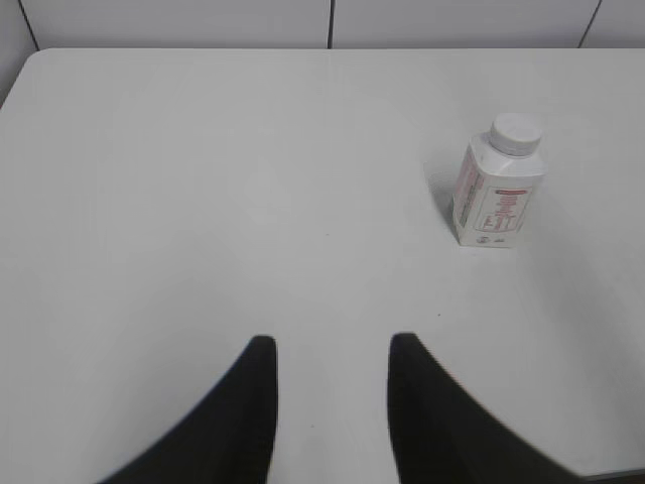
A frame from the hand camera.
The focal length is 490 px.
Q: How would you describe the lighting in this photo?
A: The lighting is bright and fairly even, with only soft shadows.
Q: Give the depth of the cap at (515, 133) relative to the camera. Use cm.
A: 36.0
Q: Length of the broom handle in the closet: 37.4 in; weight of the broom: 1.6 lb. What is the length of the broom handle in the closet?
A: The broom handle is 37.4 in long.
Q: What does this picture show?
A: A white bottle with a white lid and a printed label stands on a plain white surface, with two dark gripper fingers reaching in from the bottom edge.
Q: camera to the spot at (273, 258) longer than camera to the spot at (266, 374)?
A: Yes.
